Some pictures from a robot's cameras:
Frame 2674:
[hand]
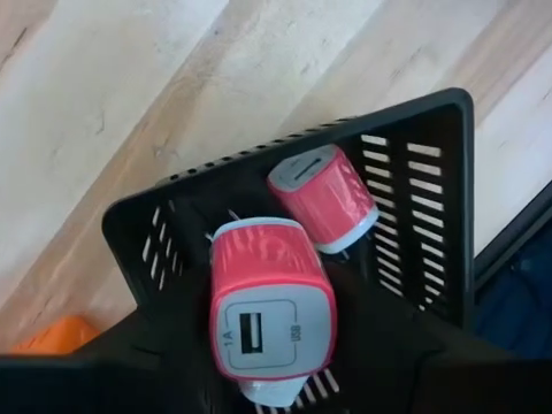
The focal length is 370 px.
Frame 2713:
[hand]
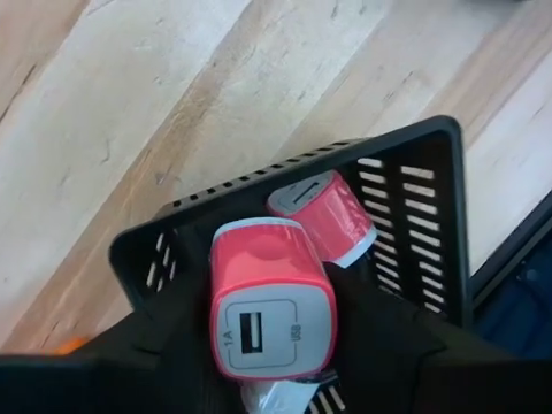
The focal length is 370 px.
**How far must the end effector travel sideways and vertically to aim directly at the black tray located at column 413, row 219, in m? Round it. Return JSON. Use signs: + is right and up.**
{"right_m": 0.06, "up_m": 0.00}

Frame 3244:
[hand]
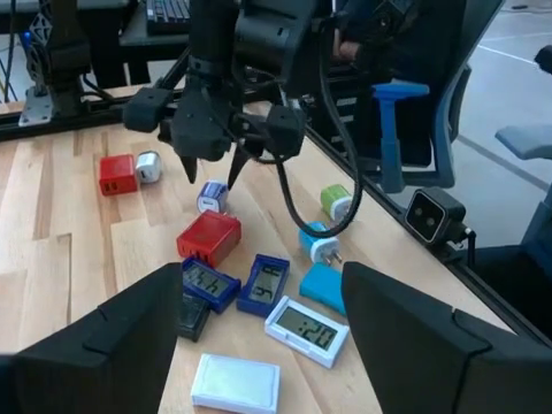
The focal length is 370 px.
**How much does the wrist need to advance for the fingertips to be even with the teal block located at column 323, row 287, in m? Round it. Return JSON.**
{"estimate_m": 0.20}

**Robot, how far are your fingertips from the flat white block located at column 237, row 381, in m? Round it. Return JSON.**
{"estimate_m": 0.19}

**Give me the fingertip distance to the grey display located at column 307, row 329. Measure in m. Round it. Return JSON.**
{"estimate_m": 0.22}

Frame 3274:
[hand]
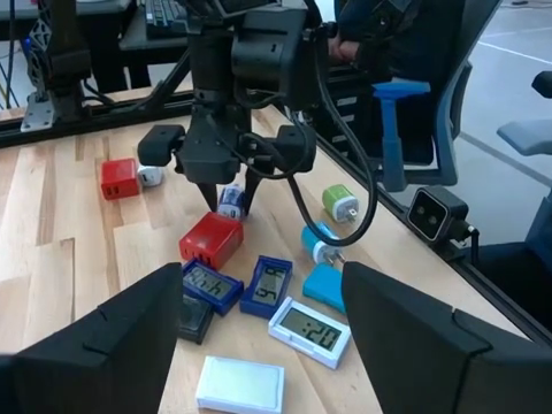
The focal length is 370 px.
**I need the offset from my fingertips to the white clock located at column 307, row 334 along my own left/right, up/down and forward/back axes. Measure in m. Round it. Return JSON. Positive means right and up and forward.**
{"right_m": 0.05, "up_m": -0.14, "forward_m": 0.16}

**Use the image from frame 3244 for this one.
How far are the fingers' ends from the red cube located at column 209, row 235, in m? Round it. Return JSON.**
{"estimate_m": 0.27}

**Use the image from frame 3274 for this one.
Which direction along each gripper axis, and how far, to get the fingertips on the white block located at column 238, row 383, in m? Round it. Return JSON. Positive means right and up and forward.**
{"right_m": -0.01, "up_m": -0.16, "forward_m": 0.12}

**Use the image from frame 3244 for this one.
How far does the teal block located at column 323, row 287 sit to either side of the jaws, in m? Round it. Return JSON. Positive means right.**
{"right_m": 0.07}

